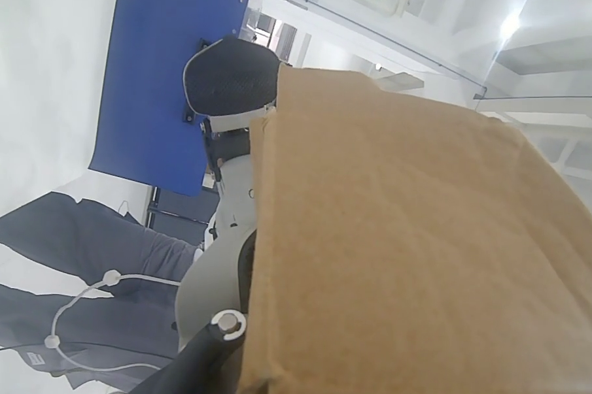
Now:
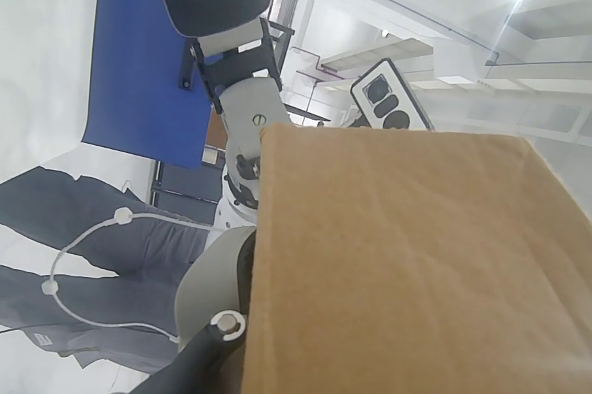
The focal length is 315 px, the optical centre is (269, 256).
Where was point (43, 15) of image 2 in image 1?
[60, 56]
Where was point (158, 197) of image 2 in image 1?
[154, 218]
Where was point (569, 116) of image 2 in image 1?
[556, 148]
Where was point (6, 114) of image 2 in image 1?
[22, 146]
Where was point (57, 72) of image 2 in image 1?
[70, 106]
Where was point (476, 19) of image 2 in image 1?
[465, 55]
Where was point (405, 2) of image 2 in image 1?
[398, 38]
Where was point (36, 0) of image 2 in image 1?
[55, 43]
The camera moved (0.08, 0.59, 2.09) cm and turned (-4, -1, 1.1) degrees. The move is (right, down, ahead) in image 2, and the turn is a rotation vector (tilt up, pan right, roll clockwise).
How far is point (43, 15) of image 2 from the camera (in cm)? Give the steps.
Match in image 1: (60, 56)
Lens distortion: too large to triangulate
Estimated depth ≈ 29.8 cm
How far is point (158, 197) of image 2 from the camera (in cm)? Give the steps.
Match in image 1: (154, 218)
Lens distortion: small
Without the rotation = (154, 218) rotated by (4, 1, -1.1) degrees = (158, 198)
Shift in y = 198 - 197 = 1 px, too small to triangulate
Estimated depth ≈ 405.3 cm
